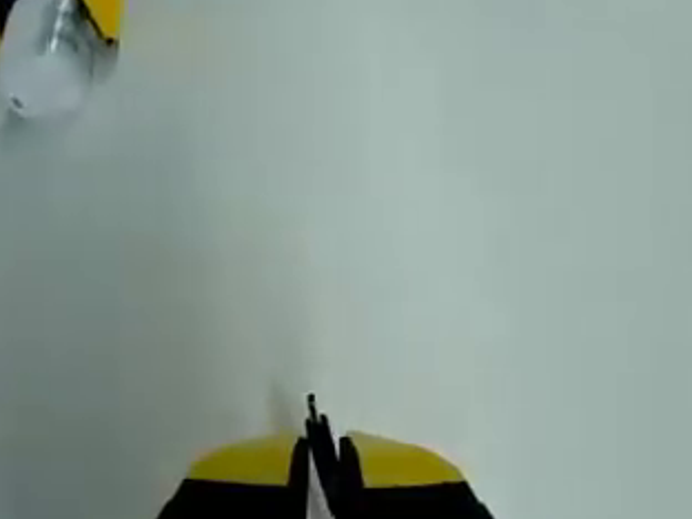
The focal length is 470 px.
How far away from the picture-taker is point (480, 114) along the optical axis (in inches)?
7.20

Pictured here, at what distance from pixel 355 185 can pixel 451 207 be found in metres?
0.037

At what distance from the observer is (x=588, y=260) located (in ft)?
0.567

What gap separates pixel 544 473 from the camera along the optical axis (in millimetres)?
151

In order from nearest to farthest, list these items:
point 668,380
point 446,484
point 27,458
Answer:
1. point 446,484
2. point 27,458
3. point 668,380

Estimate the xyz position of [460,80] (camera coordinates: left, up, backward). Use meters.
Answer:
(-0.050, 0.076, -0.186)

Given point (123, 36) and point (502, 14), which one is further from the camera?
point (502, 14)

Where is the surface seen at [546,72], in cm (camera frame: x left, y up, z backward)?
(-9.6, 8.7, -19.4)

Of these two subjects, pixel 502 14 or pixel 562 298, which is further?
pixel 502 14

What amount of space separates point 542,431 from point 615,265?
2.96 inches

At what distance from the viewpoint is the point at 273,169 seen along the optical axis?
16.8 cm

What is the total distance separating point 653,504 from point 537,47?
21.8cm

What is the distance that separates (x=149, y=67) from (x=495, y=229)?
155mm

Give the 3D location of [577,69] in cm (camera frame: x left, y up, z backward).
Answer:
(-11.5, 9.1, -19.7)

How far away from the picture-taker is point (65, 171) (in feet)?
0.522

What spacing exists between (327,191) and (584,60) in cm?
15.1

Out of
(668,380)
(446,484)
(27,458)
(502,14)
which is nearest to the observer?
(446,484)

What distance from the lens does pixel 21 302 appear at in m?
0.145

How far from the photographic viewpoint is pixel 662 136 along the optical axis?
0.194 m

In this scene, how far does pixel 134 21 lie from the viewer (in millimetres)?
178

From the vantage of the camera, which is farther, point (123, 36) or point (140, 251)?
point (123, 36)

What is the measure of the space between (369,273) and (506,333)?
0.055 metres

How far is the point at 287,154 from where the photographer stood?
170 mm
